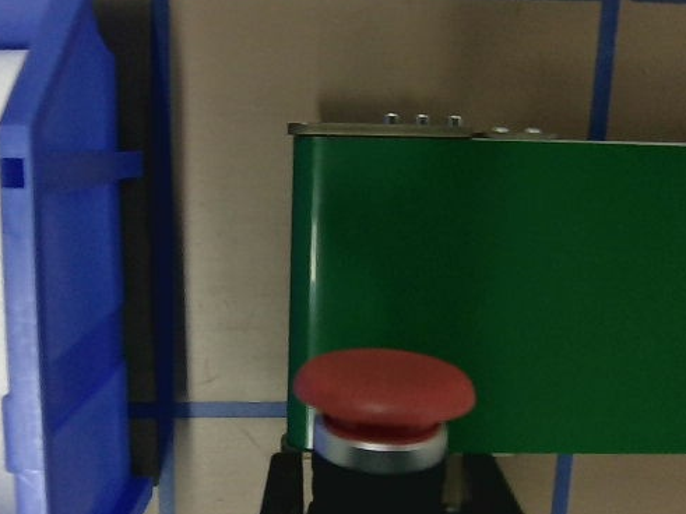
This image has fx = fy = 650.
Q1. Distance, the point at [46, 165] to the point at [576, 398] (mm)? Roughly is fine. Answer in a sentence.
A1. The vector from the point at [46, 165] to the point at [576, 398] has a length of 253 mm.

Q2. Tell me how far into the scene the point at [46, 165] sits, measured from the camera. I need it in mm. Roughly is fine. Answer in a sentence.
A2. The point at [46, 165] appears at a camera distance of 240 mm.

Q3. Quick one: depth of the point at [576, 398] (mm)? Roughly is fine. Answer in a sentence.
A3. The point at [576, 398] sits 309 mm from the camera.

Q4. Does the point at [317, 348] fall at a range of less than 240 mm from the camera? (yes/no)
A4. No.

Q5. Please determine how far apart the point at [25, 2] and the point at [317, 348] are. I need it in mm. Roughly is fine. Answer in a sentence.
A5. The point at [25, 2] and the point at [317, 348] are 204 mm apart.

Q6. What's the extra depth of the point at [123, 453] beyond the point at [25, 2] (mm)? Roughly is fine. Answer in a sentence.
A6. Seen from the camera, the point at [123, 453] lies further off than the point at [25, 2] by about 76 mm.

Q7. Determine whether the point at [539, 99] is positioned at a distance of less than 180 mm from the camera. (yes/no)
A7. No.

